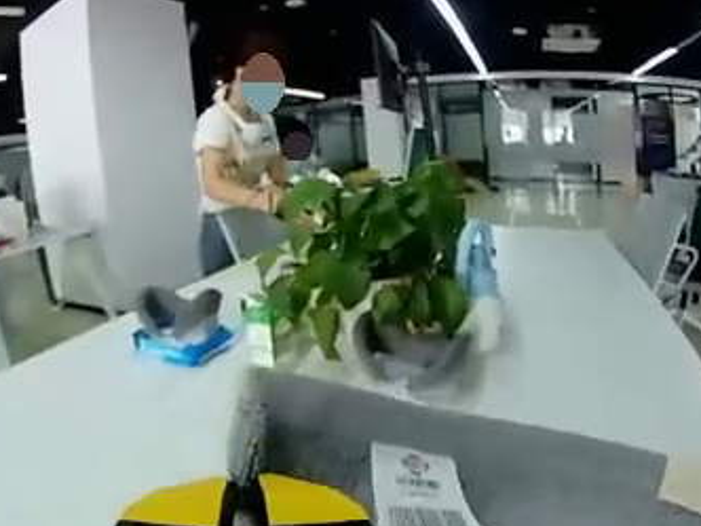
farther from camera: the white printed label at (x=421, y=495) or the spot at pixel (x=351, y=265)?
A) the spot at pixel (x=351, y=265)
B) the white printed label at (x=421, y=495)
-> A)
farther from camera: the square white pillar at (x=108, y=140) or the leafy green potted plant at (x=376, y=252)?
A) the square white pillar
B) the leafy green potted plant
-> A)
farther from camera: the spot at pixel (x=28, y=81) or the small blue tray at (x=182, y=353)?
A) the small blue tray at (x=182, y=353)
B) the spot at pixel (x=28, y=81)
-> B)
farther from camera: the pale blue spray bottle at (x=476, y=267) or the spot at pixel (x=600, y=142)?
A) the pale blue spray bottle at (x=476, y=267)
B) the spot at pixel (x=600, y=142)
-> B)
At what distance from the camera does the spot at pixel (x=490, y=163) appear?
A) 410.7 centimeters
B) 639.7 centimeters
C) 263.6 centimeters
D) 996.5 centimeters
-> B)
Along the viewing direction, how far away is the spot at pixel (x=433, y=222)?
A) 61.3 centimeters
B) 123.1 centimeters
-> A)
